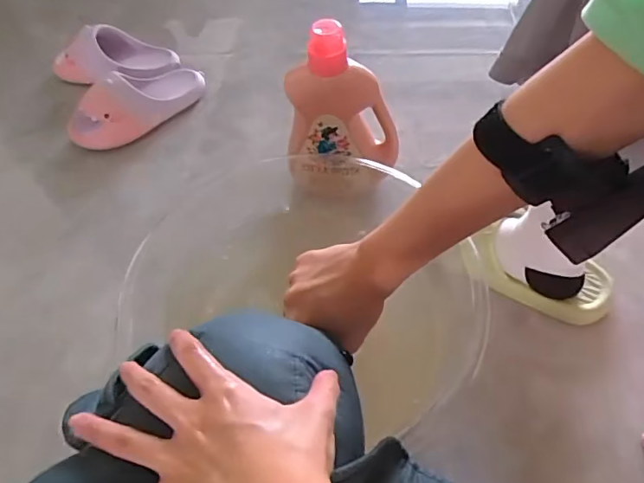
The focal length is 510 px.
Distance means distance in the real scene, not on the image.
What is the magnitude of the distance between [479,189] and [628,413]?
0.371 metres

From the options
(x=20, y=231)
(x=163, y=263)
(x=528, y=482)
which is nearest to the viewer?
(x=528, y=482)

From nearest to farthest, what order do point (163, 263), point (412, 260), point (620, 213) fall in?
point (620, 213)
point (412, 260)
point (163, 263)

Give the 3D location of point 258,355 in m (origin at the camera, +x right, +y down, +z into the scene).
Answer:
(-0.037, 0.066, 0.295)

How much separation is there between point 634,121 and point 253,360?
232mm

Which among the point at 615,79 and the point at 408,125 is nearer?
the point at 615,79

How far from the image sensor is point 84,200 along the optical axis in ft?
2.460

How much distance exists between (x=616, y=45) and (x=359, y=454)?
0.805 ft

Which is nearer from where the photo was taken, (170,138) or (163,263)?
(163,263)

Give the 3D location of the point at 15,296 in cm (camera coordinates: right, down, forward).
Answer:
(-39.3, 7.0, 64.7)

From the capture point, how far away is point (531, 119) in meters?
0.256

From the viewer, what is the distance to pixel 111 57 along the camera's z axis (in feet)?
2.915

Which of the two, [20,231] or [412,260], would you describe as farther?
[20,231]

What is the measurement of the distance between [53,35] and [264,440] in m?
1.113

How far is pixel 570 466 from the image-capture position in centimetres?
48.8

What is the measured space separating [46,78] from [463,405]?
905mm

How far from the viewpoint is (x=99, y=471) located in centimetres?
27.0

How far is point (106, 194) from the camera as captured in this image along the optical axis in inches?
29.56

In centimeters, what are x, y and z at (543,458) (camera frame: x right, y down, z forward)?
(21.5, 21.1, 49.3)

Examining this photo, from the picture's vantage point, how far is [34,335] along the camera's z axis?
2.024 ft

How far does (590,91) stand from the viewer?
0.235 metres

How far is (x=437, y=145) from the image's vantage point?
0.762 m

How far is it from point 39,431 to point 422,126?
658 mm
